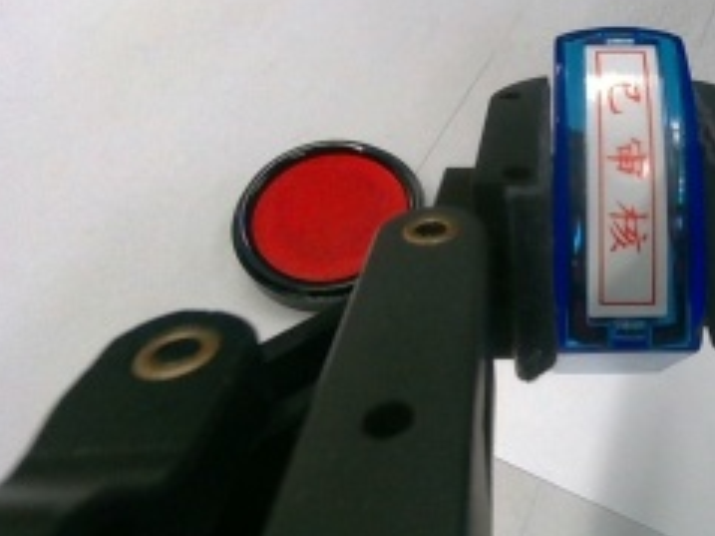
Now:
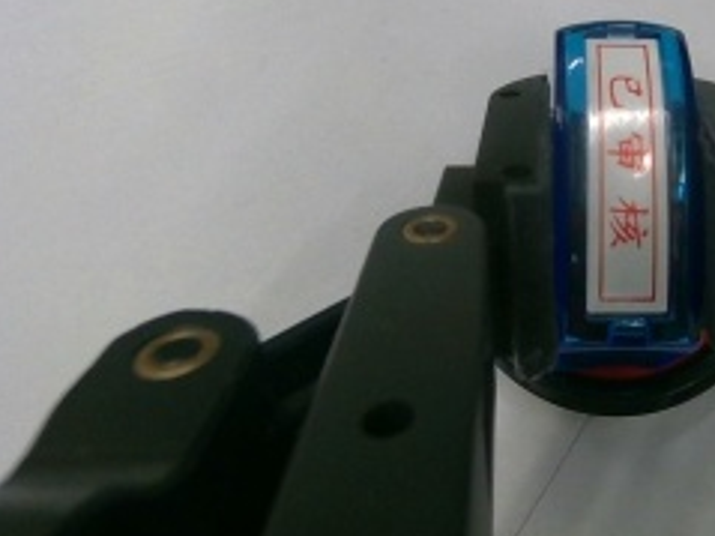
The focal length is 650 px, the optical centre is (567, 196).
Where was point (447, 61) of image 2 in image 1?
[232, 140]
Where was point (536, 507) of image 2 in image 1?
hidden
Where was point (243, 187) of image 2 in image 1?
[92, 220]
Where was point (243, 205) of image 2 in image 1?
[92, 230]
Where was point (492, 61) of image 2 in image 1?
[261, 137]
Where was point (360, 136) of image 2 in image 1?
[174, 184]
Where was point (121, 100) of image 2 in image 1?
out of view
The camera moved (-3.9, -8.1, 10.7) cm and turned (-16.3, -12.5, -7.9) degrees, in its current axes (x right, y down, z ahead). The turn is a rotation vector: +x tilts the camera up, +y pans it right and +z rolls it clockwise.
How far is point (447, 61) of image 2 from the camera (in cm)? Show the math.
Match in image 1: (232, 140)
Lens distortion: small
Corrected for the turn = (232, 140) rotated by (16.3, 12.5, 7.9) degrees = (402, -80)
Shift in y = -80 − 61 = -141 px
Pixels from centre = -80 − 196 = -276 px
Depth = (focal length × move down − pixels from centre × move ahead) ÷ shift = (650 × (-8.1) − (-276) × 10.7) ÷ (-141) = (-5265 − (-2953.2)) ÷ (-141) = -2311.8 ÷ (-141) = 16.4 cm
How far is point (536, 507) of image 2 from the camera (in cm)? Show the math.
Match in image 1: hidden, so can't triangulate
Estimated depth ≈ 13.0 cm
